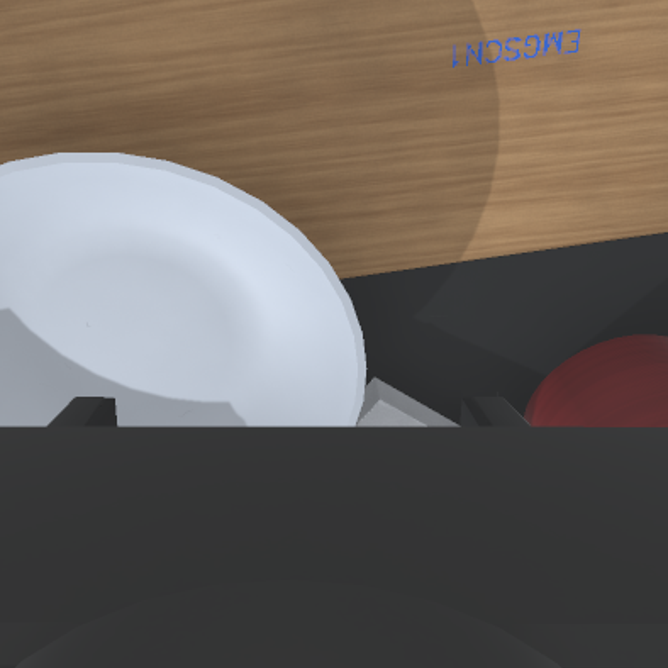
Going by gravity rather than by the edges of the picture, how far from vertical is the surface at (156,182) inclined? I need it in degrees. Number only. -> 42
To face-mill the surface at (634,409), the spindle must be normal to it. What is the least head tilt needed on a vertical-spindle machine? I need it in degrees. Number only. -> 90
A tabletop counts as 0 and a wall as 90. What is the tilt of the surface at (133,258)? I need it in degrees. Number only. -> 0
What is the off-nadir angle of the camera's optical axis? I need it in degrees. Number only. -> 35
